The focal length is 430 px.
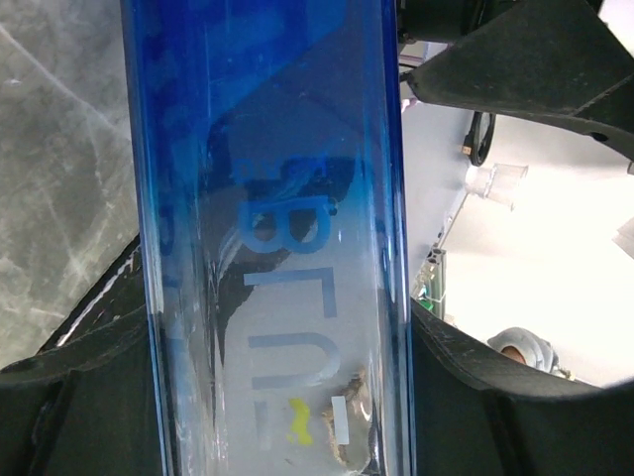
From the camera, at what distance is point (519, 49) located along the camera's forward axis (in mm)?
172

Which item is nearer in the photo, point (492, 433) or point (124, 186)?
point (492, 433)

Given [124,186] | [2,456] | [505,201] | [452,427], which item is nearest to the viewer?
[2,456]

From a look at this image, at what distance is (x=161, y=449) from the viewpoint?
0.101 metres

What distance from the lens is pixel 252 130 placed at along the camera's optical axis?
0.295 feet

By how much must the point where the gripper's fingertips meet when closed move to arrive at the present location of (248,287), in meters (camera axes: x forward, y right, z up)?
(-0.057, -0.007, 0.008)

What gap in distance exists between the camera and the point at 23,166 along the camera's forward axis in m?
0.166

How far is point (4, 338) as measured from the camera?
181 millimetres

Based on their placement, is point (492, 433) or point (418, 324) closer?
point (492, 433)

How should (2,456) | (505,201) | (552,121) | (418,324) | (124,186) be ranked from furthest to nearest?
(505,201), (124,186), (552,121), (418,324), (2,456)

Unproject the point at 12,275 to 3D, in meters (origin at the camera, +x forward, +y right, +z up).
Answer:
(0.176, -0.127, -0.016)

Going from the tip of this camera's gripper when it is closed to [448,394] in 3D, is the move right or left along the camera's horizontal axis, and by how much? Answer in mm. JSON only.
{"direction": "right", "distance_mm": 32}

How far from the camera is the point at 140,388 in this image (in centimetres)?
9.0

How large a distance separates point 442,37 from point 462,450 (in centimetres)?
35.4

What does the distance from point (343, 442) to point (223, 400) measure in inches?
1.11

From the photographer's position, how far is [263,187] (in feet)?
0.297

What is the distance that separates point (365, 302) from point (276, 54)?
5.6 centimetres

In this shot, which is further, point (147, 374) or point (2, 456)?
point (147, 374)

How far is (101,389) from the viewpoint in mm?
73

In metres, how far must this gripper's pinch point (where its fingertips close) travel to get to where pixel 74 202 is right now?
0.113

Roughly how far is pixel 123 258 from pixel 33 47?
103 millimetres

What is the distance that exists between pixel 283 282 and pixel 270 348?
0.015 metres

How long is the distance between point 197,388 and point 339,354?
32mm

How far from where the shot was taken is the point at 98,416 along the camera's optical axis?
72mm

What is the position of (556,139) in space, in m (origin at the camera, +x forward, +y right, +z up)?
(0.981, 0.549, 0.226)

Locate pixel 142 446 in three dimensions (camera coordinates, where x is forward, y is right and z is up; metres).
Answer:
(0.091, -0.038, -0.045)

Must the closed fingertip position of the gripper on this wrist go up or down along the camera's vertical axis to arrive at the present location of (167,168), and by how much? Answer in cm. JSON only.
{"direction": "up", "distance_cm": 3.3}
